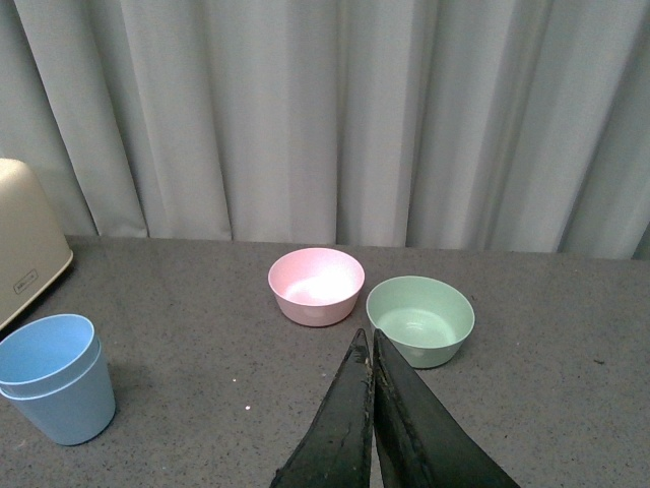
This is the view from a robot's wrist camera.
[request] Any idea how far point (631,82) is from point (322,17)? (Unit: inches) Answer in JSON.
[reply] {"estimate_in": 16.4}
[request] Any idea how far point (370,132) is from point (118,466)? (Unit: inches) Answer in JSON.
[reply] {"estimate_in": 18.9}
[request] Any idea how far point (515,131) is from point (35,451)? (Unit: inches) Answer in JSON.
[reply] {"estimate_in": 27.2}
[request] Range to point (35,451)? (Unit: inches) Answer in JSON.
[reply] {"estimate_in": 14.2}
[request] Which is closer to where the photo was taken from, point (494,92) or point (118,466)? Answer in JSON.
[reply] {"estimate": "point (118,466)"}
